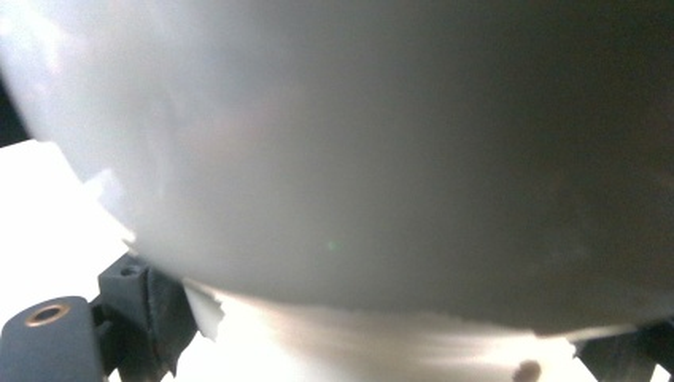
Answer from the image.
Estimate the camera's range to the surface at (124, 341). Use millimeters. 66 mm.
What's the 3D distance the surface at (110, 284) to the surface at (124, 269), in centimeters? 0.4 cm.
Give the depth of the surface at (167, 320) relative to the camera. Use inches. 2.8 in.
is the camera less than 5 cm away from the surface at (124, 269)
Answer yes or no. No.
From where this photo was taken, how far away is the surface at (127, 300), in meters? 0.064 m.
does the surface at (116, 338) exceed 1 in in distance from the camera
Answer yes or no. Yes.
